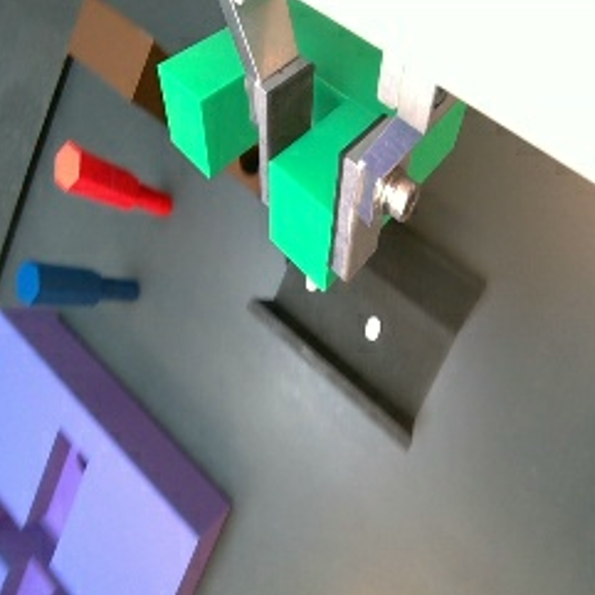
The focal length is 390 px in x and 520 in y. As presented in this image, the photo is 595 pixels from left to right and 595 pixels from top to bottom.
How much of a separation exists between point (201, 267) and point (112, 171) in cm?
9.0

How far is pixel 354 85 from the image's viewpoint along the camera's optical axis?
0.564 ft

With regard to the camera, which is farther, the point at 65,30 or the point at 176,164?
the point at 65,30

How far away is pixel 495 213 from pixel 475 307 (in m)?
0.049

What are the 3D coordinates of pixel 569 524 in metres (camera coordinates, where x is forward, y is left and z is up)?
(0.245, -0.172, -0.108)

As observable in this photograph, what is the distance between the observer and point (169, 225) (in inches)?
13.15

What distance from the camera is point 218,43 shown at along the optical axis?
0.598 ft

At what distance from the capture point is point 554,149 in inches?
2.64

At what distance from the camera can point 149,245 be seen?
34.0 cm

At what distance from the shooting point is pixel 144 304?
0.340 meters

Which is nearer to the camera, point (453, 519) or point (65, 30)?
point (453, 519)

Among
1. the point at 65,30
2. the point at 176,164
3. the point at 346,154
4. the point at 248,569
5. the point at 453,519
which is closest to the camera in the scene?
the point at 346,154

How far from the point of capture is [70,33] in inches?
14.17

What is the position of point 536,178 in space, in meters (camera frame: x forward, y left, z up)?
(0.253, -0.157, 0.058)

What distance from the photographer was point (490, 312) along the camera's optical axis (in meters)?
0.260

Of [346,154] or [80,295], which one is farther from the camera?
[80,295]

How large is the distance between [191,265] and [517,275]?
24.6 centimetres

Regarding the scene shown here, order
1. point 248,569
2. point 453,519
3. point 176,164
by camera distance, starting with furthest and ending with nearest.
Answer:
point 176,164 > point 248,569 > point 453,519

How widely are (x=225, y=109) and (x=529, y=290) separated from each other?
210mm

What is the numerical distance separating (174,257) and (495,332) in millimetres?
253

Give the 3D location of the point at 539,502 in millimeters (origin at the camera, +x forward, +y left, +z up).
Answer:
(250, -156, -99)

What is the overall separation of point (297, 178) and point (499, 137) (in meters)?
0.190

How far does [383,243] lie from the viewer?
10.05 inches
